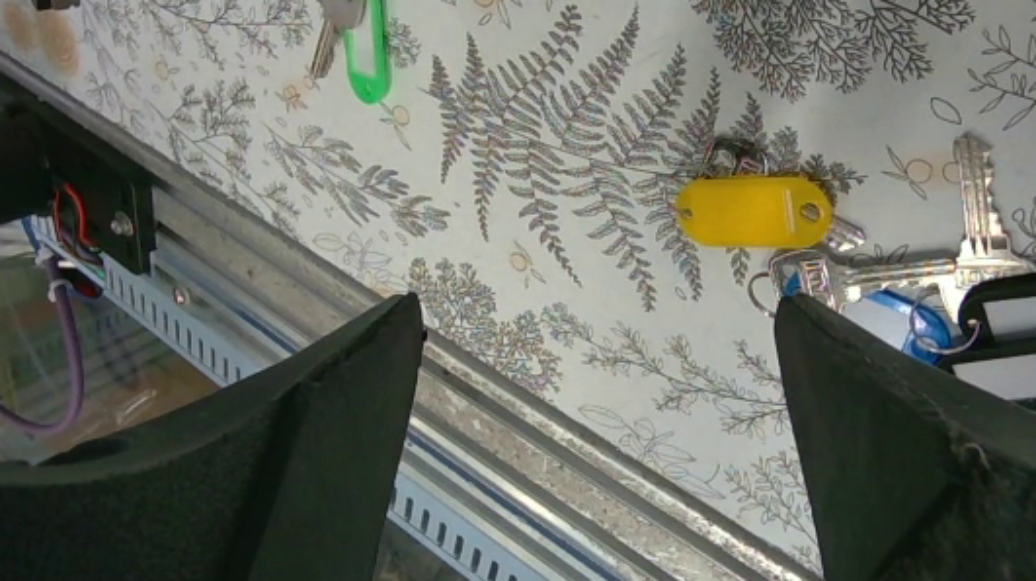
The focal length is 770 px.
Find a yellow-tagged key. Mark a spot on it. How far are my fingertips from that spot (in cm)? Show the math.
Where the fingertips would meet: pixel (600, 307), depth ~ 14.9 cm
Yellow-tagged key: pixel (724, 211), depth ~ 23.1 cm
Ahead = object depth - fingertip depth = 23.1 - 14.9 = 8.2 cm
Right of the fingertips ~ 3.7 cm
Down from the fingertips ~ -1.9 cm
Straight-line distance = sqrt(ahead**2 + right**2 + down**2) = sqrt(8.2**2 + 3.7**2 + (-1.9)**2) = 9.2 cm
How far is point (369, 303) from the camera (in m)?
0.347
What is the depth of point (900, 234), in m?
0.212
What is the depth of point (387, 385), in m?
0.124
